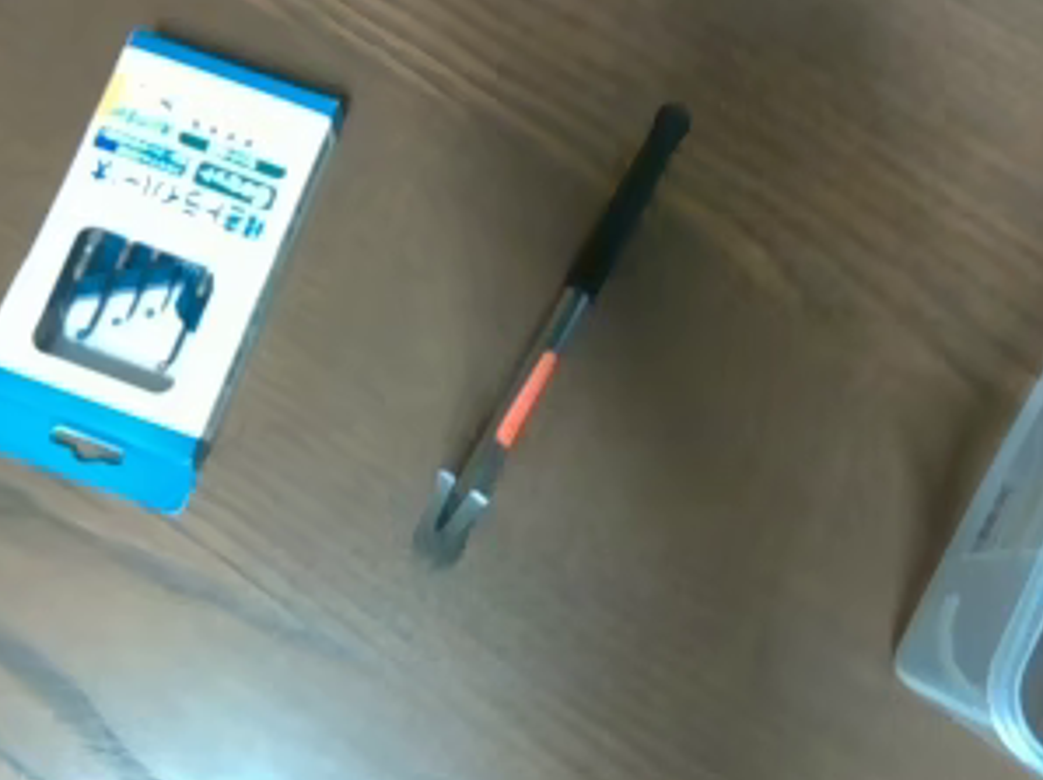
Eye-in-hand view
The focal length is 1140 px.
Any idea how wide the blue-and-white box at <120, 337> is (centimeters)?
7.8 cm
